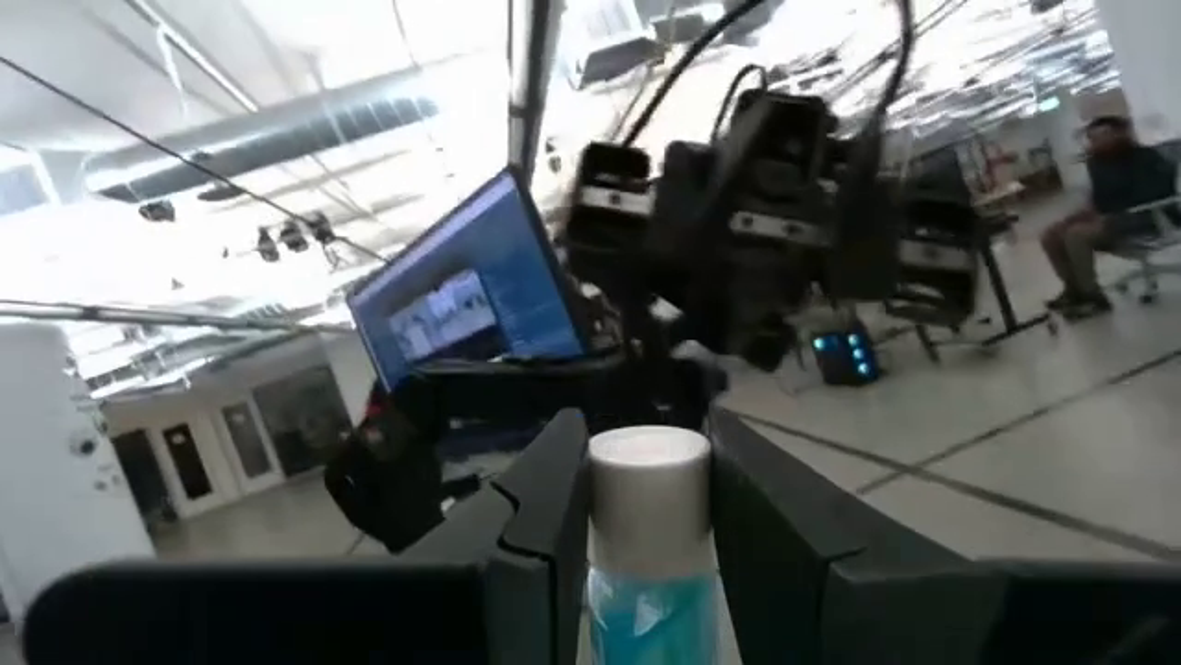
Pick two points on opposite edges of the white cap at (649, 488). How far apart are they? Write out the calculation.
True size ≈ 2.5 cm
Opposite edges: (649, 427), (651, 578)
Size in the image = √((651 - 649)² + (578 - 427)²) = 151 px
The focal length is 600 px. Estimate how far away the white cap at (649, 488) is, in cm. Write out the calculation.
Depth = focal length · true size / size in the image = 600 · 2.5 / 151 = 9.9 cm
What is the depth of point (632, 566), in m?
0.097
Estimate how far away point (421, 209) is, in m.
4.915
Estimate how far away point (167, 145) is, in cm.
305.8
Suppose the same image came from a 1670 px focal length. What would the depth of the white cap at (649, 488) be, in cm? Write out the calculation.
Depth = focal length · true size / size in the image = 1670 · 2.5 / 151 = 27.6 cm
